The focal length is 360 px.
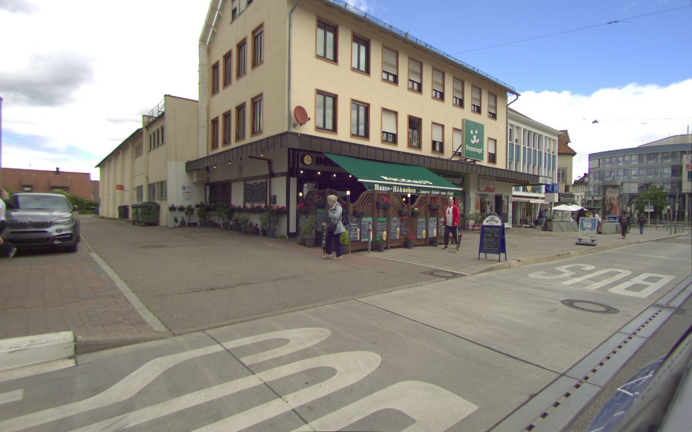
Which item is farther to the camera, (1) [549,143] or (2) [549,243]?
(1) [549,143]

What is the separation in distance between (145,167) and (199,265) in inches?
770

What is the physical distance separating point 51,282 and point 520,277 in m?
9.27

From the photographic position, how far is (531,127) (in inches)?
1354

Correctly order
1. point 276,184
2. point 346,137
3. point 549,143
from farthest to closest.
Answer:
point 549,143 → point 346,137 → point 276,184

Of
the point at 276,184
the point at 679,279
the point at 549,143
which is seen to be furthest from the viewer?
the point at 549,143

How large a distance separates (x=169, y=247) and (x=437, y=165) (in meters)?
12.0

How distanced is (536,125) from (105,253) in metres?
37.4

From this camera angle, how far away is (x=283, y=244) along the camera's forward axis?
12.0 metres

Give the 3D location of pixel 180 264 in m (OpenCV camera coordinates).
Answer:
(-3.77, 1.18, 8.36)

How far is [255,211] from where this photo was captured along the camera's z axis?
16.0m

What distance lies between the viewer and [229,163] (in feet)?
60.5

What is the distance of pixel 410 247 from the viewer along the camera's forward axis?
1223 centimetres

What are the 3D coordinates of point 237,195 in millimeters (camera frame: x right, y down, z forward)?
(-5152, -788, 17732)

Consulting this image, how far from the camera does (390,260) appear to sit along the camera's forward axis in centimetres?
958

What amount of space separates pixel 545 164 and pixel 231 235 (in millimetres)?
33830

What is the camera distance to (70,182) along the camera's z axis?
69.9 metres

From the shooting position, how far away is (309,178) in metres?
14.7

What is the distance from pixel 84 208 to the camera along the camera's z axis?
59.3 metres

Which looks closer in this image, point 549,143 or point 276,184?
point 276,184

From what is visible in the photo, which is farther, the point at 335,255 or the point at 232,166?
the point at 232,166

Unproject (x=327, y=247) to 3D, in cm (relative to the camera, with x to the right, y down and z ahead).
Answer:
(-38, 94, 989)

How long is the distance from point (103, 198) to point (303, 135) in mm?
42067
